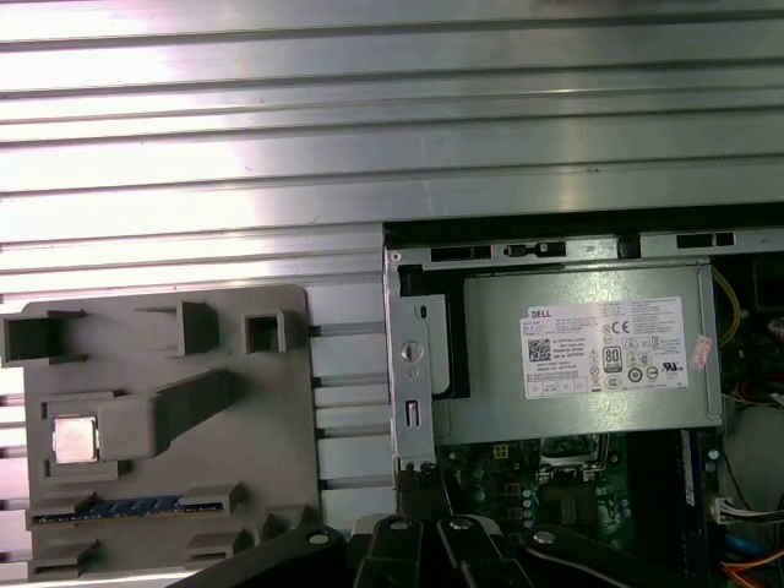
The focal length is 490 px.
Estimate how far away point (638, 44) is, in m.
0.394
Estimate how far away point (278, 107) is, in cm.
38.6
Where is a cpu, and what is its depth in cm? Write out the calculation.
Position in the image: (75, 437)
Edge pixels: (75, 417), (75, 462)
Apparent size = 462 - 417 = 45 px
Real size ≈ 3.3 cm
Distance from the camera = focal length × real size / apparent size = 490 × 3.3 / 45 = 35.9 cm
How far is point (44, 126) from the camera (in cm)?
38.2
